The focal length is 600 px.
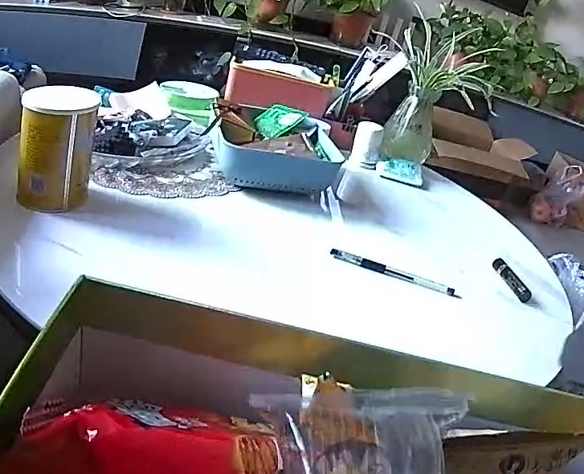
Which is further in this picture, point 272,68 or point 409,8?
point 409,8

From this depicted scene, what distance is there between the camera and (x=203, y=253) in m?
0.546

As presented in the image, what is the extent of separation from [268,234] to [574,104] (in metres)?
2.012

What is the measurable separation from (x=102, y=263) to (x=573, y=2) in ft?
7.632

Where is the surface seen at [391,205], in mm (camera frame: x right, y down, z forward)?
(127, -42, 770)

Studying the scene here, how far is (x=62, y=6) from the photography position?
5.429 ft

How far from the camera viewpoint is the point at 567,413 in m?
0.214

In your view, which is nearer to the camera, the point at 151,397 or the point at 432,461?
the point at 432,461

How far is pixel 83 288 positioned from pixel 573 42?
2539 mm

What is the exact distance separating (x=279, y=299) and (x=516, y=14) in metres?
2.076

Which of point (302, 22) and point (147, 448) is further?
point (302, 22)

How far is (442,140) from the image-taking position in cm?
182.6

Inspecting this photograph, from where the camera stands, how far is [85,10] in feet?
5.488

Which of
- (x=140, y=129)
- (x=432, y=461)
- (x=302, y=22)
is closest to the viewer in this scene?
(x=432, y=461)

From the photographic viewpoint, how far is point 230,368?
215 mm

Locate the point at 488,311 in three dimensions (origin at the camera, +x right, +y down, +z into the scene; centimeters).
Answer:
(19.9, 7.3, 58.6)

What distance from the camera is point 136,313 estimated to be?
0.684 feet

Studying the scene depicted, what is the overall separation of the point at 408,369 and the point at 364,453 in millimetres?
102

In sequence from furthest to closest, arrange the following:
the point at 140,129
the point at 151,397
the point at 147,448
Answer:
the point at 140,129, the point at 151,397, the point at 147,448

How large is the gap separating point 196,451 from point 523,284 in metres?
0.557

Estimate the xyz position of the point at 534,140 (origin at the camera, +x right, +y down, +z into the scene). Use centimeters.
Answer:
(92.5, -40.3, 219.1)

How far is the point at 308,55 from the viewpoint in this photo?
1902 millimetres

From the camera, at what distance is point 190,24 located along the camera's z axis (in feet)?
5.865
